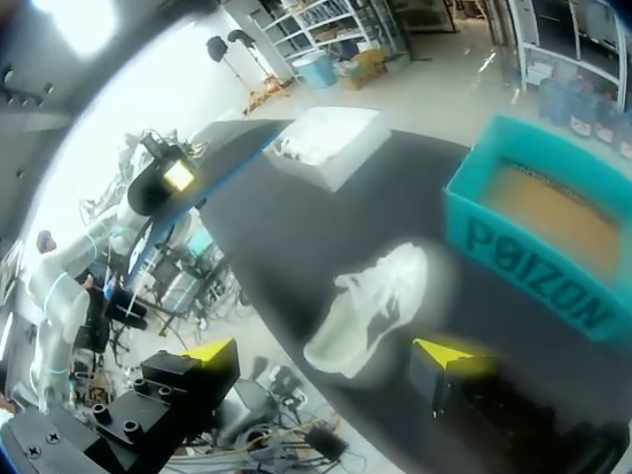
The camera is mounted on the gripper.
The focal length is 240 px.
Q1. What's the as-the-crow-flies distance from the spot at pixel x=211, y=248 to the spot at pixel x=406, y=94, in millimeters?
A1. About 2605 mm, straight-line.

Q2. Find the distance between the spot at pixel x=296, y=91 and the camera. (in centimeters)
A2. I'd estimate 396 cm.

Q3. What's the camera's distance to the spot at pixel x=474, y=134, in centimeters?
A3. Roughly 150 cm.

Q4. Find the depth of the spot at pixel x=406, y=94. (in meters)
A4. That's 2.23 m.

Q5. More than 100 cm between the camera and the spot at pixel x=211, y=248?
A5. yes

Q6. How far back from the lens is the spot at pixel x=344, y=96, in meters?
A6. Somewhere near 2.84 m.

